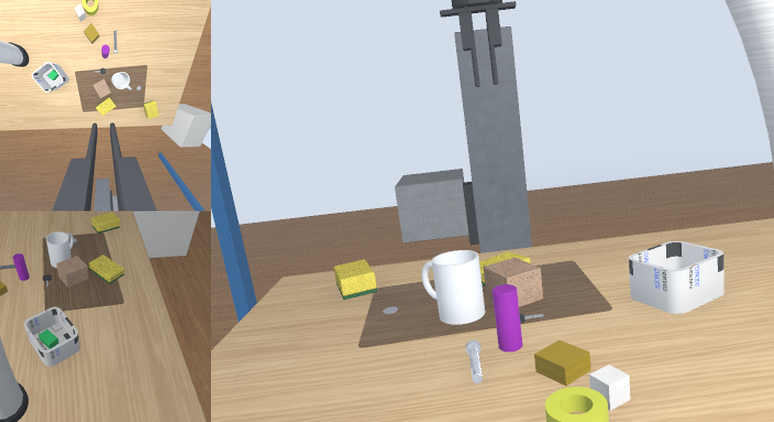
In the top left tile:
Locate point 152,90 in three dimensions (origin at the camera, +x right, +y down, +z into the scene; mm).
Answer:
(260, -81, 430)

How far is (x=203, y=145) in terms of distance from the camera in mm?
1610

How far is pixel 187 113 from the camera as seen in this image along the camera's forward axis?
3.168ft

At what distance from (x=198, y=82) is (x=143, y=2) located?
149.7 centimetres

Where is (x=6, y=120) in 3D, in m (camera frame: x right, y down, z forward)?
(-0.598, 0.090, 0.476)

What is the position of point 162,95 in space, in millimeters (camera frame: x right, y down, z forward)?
(319, -54, 442)

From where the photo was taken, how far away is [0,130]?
49.9 centimetres

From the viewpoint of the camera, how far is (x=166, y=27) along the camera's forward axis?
336 mm

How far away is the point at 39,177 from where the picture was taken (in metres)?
1.861

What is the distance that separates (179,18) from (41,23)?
56.8cm

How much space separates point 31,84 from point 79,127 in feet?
1.111

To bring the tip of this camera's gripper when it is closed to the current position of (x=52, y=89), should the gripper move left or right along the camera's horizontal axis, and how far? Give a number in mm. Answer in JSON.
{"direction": "left", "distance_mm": 239}

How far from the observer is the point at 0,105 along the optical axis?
17.40 inches

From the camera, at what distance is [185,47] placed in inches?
14.28

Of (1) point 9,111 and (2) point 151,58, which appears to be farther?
(1) point 9,111

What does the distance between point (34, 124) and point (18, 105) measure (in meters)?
0.134

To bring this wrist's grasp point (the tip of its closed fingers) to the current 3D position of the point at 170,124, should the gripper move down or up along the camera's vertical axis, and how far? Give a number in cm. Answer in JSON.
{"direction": "down", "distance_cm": 8.6}

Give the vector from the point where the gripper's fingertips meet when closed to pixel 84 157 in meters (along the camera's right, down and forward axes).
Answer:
(-0.428, 1.052, 1.537)

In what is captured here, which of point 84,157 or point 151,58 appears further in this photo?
point 84,157

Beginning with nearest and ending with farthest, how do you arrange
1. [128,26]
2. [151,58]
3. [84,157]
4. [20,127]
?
1. [128,26]
2. [151,58]
3. [20,127]
4. [84,157]

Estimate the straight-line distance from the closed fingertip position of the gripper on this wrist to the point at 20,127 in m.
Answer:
0.656

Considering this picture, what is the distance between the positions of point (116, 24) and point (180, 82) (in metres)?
0.419

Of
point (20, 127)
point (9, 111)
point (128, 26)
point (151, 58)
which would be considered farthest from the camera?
point (20, 127)

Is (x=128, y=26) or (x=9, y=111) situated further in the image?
(x=9, y=111)

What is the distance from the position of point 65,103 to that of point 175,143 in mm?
2122

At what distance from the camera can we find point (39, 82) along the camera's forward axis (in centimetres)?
35.6

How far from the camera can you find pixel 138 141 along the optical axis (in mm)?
1533
